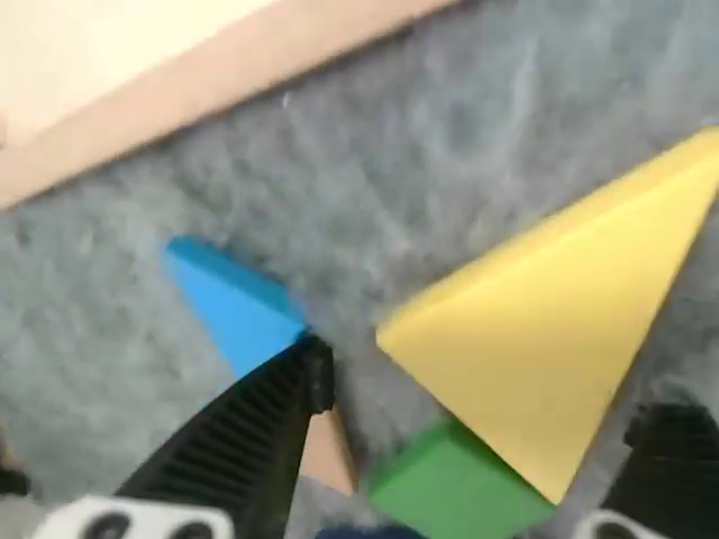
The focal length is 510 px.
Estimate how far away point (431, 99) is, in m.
0.09
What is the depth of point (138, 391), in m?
0.15
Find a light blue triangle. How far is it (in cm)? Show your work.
Position in the image: (251, 317)
Endpoints: (201, 242), (275, 355)
Apparent size = √((275 − 201)² + (355 − 242)²) = 135 px
Real size ≈ 3.0 cm
Depth = focal length × real size / apparent size = 510 × 3.0 / 135 = 11.3 cm
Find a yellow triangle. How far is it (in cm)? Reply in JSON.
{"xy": [525, 339], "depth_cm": 9.6}
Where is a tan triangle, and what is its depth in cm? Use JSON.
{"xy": [328, 465], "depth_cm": 13.9}
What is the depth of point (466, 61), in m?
0.08
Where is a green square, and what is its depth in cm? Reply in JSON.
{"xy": [447, 487], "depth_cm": 12.9}
